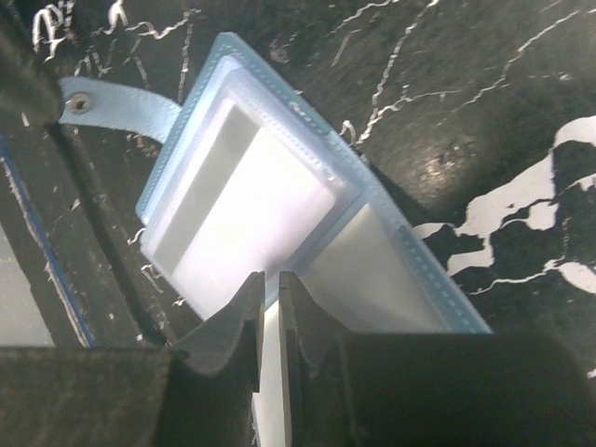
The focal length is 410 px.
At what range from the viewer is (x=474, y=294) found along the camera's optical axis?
12.9cm

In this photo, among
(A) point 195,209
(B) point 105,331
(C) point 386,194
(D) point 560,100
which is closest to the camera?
(D) point 560,100

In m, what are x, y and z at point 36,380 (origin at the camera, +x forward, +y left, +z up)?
(0.031, 0.021, -0.013)

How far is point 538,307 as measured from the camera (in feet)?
0.394

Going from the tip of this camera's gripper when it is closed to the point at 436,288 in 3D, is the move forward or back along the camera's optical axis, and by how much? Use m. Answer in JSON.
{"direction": "back", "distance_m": 0.020}

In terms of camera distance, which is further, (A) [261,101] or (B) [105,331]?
(B) [105,331]

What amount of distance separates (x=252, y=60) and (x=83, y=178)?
0.492ft

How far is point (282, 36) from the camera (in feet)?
0.476

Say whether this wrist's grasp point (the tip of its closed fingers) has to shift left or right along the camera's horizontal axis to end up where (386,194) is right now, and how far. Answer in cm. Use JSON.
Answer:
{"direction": "right", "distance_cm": 3.9}

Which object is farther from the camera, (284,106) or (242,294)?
(284,106)

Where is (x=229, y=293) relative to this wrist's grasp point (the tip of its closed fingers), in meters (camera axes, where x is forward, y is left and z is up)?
(0.022, 0.019, -0.009)

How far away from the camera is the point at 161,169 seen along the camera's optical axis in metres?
0.181

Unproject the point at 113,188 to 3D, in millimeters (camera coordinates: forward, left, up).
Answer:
(224, 105, 20)

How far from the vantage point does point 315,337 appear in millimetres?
83

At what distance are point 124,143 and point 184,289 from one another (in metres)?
0.086

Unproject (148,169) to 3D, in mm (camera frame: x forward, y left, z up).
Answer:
(202, 76, 28)

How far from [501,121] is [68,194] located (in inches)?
9.90

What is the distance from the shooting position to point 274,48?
0.486ft

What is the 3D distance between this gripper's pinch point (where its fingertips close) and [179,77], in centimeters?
10.0

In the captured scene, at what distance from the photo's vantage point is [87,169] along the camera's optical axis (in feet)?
0.777

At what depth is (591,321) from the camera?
114 mm

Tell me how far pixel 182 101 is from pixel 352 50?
0.276ft

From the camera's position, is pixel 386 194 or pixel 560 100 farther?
pixel 386 194

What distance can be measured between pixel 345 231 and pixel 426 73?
55mm

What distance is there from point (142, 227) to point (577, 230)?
0.190m

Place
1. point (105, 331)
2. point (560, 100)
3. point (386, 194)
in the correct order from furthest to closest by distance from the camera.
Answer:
1. point (105, 331)
2. point (386, 194)
3. point (560, 100)

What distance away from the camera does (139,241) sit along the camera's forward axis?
0.220m
